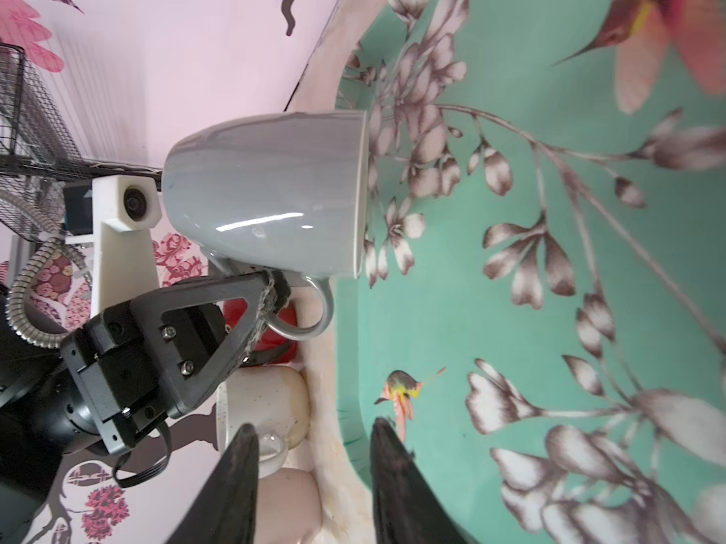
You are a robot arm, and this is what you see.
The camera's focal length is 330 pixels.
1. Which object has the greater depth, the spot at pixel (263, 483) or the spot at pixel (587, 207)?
The spot at pixel (263, 483)
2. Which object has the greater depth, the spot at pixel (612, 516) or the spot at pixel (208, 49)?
The spot at pixel (208, 49)
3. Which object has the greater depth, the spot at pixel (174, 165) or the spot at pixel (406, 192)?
The spot at pixel (406, 192)
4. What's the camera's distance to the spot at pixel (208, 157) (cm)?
About 15.1 centimeters
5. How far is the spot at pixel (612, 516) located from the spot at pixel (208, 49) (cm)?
About 55.1 centimeters
